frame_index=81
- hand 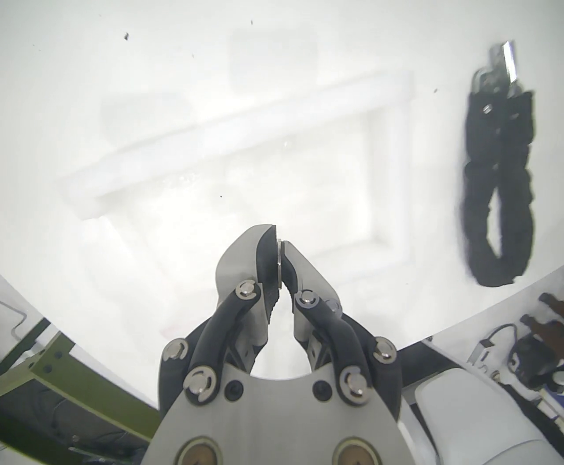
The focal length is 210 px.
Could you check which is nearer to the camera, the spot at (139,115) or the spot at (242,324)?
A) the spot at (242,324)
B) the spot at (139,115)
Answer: A
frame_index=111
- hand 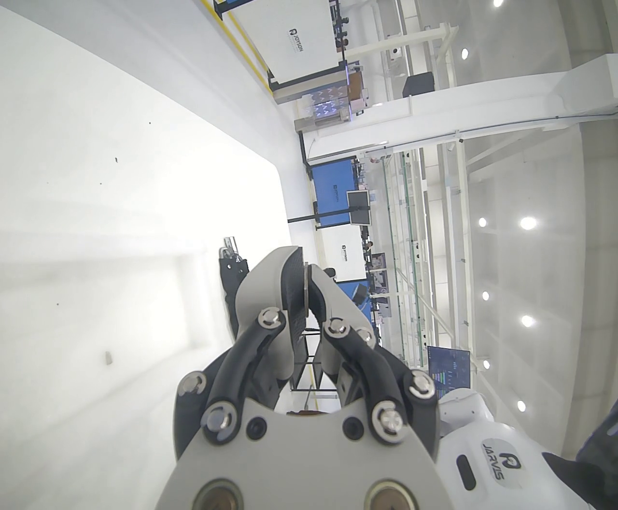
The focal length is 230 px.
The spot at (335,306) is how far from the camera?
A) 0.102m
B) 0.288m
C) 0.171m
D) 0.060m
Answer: A
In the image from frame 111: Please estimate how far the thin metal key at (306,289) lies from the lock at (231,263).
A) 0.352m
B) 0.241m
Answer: A
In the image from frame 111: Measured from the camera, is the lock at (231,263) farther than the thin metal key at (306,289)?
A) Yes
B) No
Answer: A
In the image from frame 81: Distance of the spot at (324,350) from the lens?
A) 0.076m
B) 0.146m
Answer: A
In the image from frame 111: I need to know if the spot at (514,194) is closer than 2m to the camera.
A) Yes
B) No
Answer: B
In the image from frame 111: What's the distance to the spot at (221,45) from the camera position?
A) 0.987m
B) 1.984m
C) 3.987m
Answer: B
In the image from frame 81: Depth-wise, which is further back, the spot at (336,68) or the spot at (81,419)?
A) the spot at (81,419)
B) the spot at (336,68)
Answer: A
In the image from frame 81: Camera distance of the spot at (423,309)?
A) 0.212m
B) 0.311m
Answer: B
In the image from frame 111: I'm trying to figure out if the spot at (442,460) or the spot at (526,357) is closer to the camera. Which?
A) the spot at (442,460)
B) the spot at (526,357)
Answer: A
